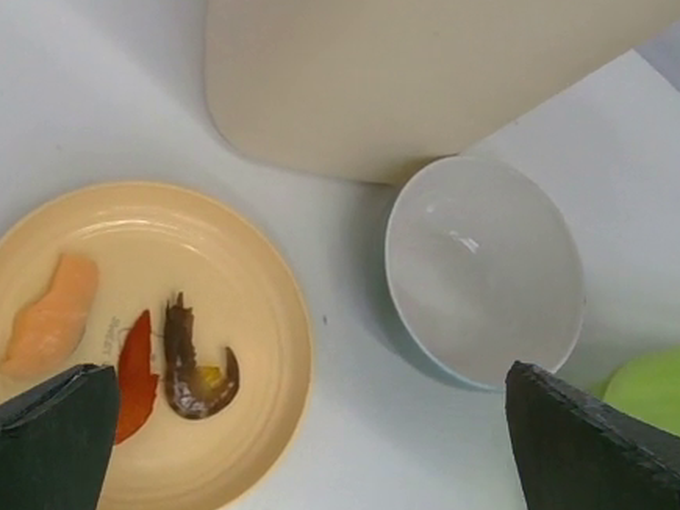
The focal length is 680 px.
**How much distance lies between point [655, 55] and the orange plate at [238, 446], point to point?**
Just about 56.8 cm.

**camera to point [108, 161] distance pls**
The depth is 42.8 cm.

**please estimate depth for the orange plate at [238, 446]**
Depth: 40.1 cm.

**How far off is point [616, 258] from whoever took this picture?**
Maybe 58.5 cm.

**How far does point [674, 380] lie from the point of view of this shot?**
54.5 cm from the camera.

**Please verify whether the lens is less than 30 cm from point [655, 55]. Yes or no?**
No

